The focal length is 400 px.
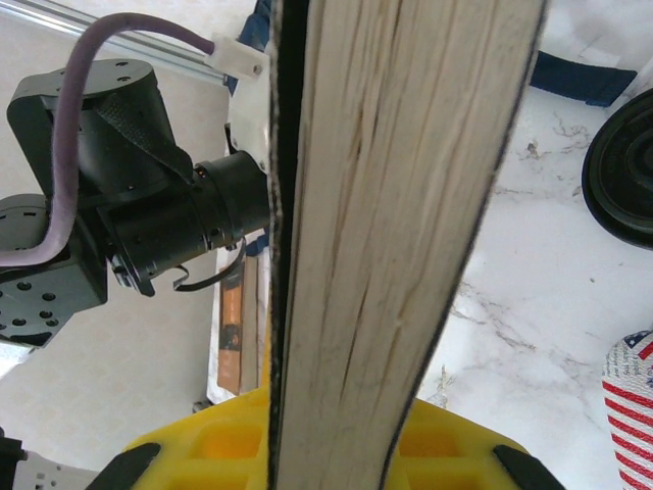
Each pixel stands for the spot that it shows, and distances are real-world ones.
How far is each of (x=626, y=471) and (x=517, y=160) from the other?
19.3cm

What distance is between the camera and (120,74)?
0.206 metres

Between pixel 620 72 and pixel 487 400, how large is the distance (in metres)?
0.225

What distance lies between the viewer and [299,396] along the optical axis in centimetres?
5.5

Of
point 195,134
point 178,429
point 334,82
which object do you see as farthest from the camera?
point 195,134

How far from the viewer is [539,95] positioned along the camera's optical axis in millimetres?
274

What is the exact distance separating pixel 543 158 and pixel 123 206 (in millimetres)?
268

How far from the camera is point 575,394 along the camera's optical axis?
0.238 m

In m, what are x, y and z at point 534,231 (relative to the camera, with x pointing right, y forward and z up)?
(0.140, 0.269, 0.012)

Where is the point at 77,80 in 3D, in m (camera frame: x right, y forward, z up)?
(-0.114, 0.181, 0.077)

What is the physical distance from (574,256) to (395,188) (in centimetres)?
24.7

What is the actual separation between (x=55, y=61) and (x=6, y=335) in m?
0.707

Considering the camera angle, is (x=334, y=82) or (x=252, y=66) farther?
(x=252, y=66)

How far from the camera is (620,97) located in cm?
23.2

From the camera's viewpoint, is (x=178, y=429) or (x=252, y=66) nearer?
(x=178, y=429)

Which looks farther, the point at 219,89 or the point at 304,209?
the point at 219,89

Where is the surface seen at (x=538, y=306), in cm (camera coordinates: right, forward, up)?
(13.9, 26.2, -3.8)

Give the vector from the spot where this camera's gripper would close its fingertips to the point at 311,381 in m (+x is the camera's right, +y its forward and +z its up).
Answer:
(-0.003, -0.039, 0.018)

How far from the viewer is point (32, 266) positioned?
0.214 meters

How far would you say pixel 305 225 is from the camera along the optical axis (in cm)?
4.9

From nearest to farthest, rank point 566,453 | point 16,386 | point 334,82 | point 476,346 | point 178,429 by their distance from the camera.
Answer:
1. point 334,82
2. point 178,429
3. point 566,453
4. point 476,346
5. point 16,386

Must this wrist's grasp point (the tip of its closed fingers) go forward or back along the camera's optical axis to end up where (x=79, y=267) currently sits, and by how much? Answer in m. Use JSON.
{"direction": "forward", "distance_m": 0.125}

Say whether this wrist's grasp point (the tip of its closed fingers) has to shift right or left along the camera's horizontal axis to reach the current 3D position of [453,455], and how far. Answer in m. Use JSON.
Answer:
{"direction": "right", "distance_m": 0.020}

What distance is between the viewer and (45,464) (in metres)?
0.393

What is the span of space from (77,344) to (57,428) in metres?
0.149

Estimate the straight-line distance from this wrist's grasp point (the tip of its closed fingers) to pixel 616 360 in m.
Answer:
0.183

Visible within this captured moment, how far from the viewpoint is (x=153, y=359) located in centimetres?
80.3
